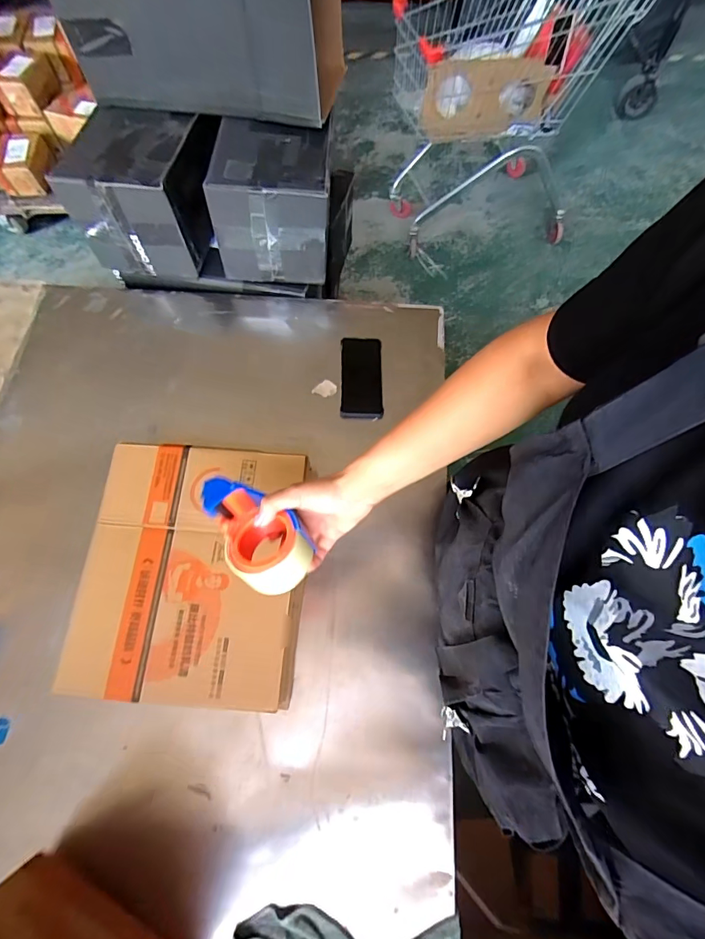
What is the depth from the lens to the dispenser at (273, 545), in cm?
50.4
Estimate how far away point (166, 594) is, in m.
0.601
